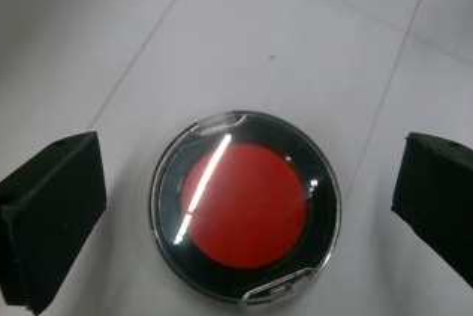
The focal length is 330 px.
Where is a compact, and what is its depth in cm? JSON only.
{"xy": [246, 205], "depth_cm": 10.5}
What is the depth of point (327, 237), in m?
0.105
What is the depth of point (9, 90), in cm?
11.4
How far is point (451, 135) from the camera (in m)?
0.130
